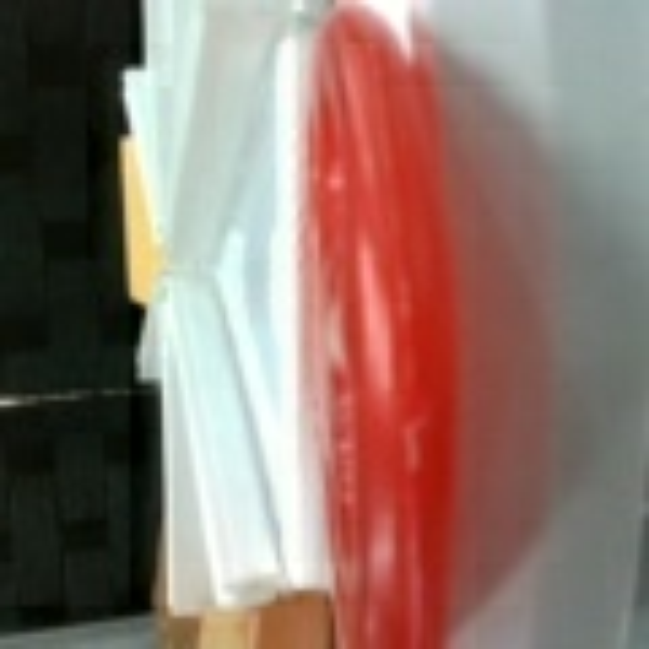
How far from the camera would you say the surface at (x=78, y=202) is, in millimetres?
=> 602 mm.
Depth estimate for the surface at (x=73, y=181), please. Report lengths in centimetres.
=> 59.5 cm.
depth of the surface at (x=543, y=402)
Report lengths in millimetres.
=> 67 mm.
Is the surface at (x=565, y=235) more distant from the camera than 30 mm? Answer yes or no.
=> Yes.
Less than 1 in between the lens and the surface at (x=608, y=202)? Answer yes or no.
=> No.
